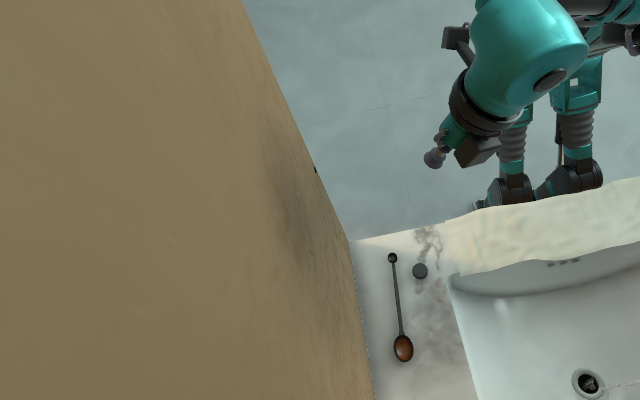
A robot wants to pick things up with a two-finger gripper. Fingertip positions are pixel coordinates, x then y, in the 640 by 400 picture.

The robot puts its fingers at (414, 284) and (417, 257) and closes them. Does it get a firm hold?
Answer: Yes

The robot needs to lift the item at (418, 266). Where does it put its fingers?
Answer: [[406, 271], [433, 271]]

